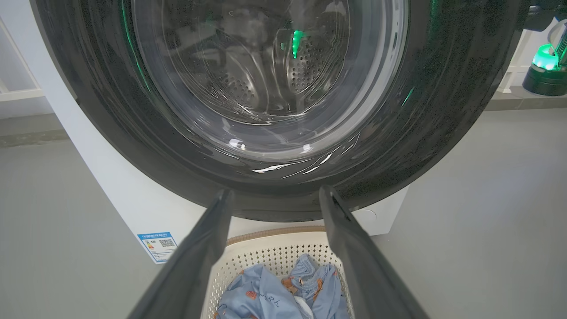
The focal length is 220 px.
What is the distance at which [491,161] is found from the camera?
2.689 feet

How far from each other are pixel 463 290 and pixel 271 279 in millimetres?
408

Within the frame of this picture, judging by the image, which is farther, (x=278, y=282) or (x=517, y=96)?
(x=517, y=96)

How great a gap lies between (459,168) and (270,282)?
2.622 feet

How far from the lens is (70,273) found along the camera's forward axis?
0.495 meters

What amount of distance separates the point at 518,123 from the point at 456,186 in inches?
31.15

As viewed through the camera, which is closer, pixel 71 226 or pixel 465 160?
pixel 71 226

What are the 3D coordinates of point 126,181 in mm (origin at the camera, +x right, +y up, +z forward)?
(-256, -43, 352)

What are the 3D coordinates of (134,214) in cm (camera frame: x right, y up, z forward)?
(-27.2, -10.8, 39.6)

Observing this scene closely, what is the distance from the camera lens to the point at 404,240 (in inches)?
21.67

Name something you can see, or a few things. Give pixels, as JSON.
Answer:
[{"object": "door", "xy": [269, 88]}]

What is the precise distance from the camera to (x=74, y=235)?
585mm

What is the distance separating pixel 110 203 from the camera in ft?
2.236

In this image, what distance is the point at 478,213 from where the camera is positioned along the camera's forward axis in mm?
613

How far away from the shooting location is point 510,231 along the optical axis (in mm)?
556

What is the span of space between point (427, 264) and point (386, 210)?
0.163m

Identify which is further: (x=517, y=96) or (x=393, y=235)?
(x=517, y=96)

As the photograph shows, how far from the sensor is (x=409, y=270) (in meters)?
0.484
